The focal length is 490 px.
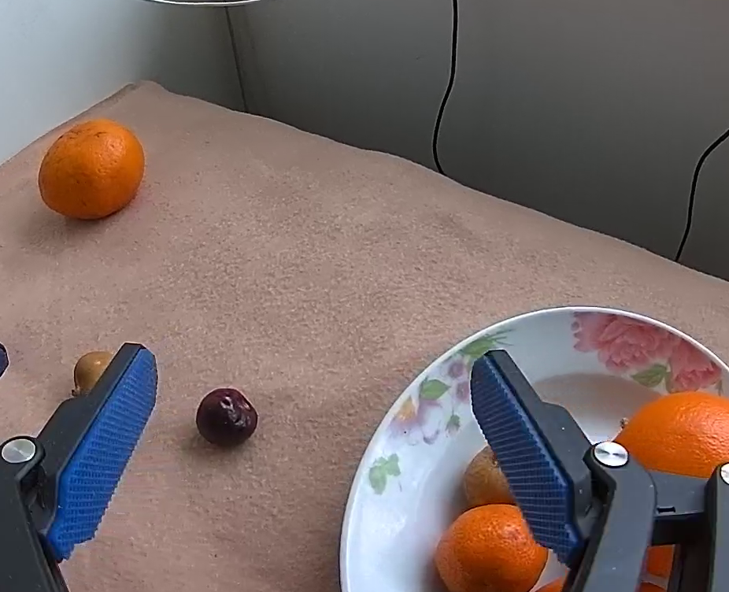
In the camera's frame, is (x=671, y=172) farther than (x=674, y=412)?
Yes

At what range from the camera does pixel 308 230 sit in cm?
26.8

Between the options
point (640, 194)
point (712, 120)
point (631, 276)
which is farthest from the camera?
point (640, 194)

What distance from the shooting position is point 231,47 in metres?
0.49

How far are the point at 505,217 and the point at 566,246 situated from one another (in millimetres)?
40

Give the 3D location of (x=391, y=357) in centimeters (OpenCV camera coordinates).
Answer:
(1.2, 2.8, 21.6)

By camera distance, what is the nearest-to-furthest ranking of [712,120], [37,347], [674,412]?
[674,412], [37,347], [712,120]

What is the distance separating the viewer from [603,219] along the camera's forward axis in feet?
1.29

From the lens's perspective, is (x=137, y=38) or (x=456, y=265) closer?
(x=456, y=265)

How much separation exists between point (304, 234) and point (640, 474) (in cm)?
22.1

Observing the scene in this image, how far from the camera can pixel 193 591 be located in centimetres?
15.3

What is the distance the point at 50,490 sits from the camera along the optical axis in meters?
0.06

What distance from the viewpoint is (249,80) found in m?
0.51

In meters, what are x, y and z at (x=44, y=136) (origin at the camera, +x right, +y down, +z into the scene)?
(-0.276, -0.131, 0.336)

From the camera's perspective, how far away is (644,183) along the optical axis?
13.73 inches

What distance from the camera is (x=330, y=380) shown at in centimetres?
21.1

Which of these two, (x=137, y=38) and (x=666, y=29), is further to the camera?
(x=137, y=38)

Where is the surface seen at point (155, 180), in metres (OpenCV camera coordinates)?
(-0.143, -0.077, 0.303)

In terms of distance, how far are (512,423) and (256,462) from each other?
0.417 ft

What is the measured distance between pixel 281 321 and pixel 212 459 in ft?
0.25

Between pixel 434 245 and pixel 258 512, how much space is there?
0.16 m

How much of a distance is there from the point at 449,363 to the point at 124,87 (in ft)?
1.30

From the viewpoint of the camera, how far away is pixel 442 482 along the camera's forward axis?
169 mm
